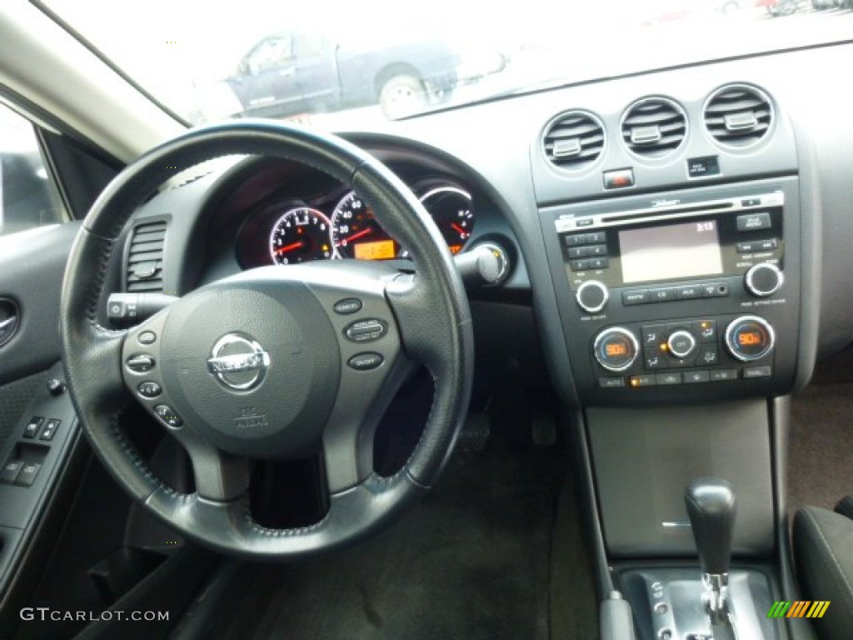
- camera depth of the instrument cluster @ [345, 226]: 133.0 cm
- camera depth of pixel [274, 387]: 103.2 cm
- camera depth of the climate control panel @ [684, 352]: 112.8 cm
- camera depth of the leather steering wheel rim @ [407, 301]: 101.1 cm
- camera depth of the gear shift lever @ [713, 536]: 105.1 cm
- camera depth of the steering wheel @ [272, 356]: 103.1 cm
